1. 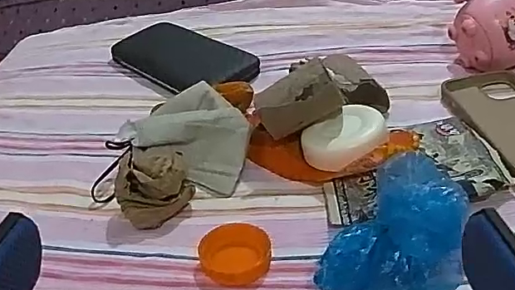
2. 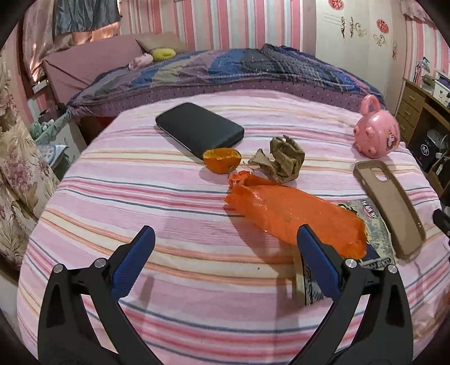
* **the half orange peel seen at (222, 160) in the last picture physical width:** 4cm.
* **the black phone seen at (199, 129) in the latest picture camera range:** 25cm.
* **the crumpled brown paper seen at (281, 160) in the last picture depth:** 17cm.
